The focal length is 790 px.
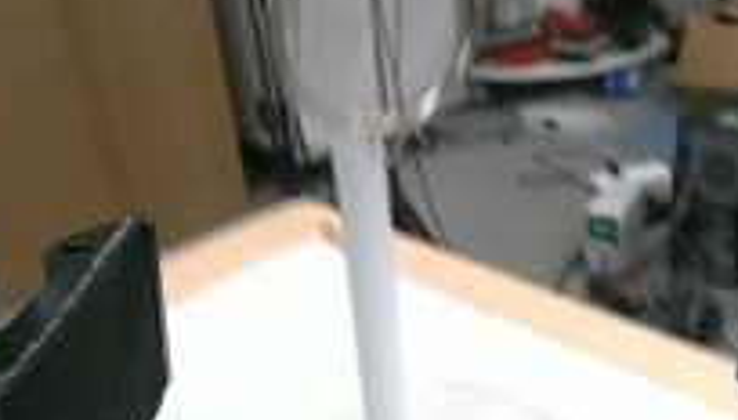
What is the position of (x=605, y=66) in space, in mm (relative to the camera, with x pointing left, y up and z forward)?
(-857, 516, 2854)

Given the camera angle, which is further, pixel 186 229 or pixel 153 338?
pixel 186 229

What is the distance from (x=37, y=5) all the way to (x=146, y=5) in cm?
27.6

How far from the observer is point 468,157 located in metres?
2.549

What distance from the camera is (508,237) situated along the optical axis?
2045 millimetres

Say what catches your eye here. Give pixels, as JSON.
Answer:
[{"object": "strainer", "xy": [367, 16]}]

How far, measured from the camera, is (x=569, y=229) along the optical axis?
204.5 centimetres

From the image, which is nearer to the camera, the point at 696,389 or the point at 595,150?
the point at 696,389

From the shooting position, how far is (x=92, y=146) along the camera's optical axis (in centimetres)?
203.7

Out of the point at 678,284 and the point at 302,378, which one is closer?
the point at 302,378

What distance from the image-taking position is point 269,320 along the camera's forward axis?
0.561m

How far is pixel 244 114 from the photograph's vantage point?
249.1 cm

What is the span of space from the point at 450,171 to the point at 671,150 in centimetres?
68.1

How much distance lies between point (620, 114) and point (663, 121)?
0.161 meters

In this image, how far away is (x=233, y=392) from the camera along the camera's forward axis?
48.9 centimetres

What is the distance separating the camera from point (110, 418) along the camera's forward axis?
84 mm

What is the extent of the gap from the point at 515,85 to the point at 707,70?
760mm

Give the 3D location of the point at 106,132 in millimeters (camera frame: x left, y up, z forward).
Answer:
(683, 202, 2054)
